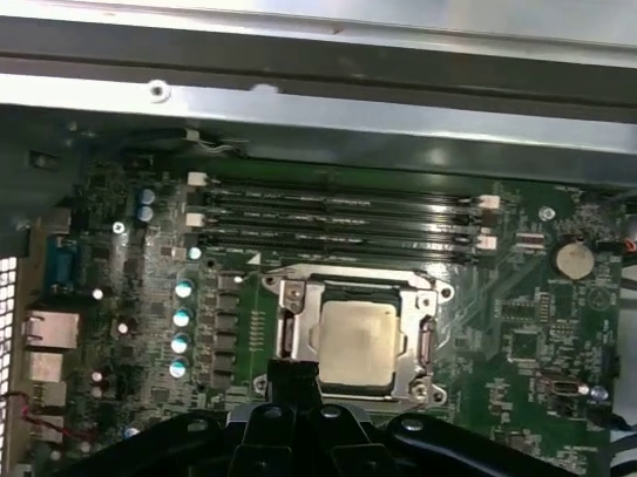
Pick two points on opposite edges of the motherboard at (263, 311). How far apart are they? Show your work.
Actual span ≈ 30.0 cm
Opposite edges: (36, 309), (616, 316)
Span in the image = √((616 − 36)² + (316 − 309)²) = 580 px
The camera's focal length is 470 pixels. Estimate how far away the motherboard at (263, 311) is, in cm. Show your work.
Distance = focal length × actual span ÷ span in the image = 470 × 30.0 ÷ 580 = 24.3 cm
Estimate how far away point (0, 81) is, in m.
0.099
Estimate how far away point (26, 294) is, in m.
0.217
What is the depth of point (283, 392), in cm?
13.5
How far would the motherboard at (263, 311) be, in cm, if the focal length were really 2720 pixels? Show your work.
Distance = focal length × actual span ÷ span in the image = 2720 × 30.0 ÷ 580 = 140.7 cm
